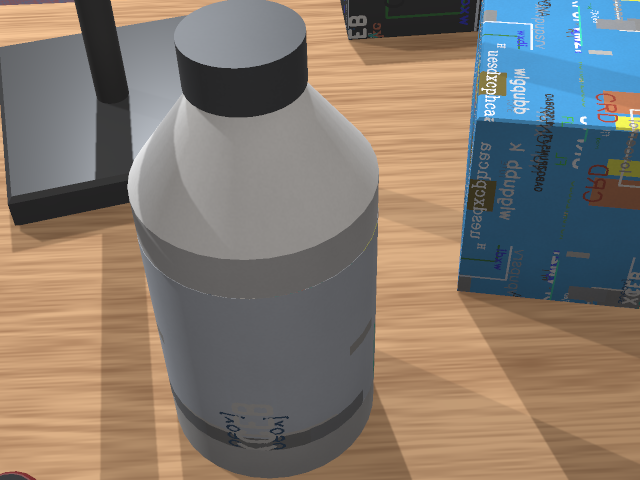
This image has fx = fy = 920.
Is point <364, 329> nearer the camera than the bottle at <259, 247>, or is it the reverse?
=> The bottle at <259, 247>
From the camera, how far is point <571, 160>?
=> About 28.2cm
Depth check: which is nearer the camera, point <152, 291> or point <449, 100>?
=> Point <152, 291>
For this image, determine the depth of point <41, 99>.
=> About 39.9cm
Could you estimate how far point <265, 86> is from the camera?
=> About 20.2cm
Tell me the distance from the viewpoint to point <205, 174>.
=> About 21.2cm
Give me the direct distance from the bottle at <259, 247> to point <449, 100>.
=> About 22.6cm
What is the distance between point <41, 99> and point <571, 160>, measured point to point?
=> About 23.3cm
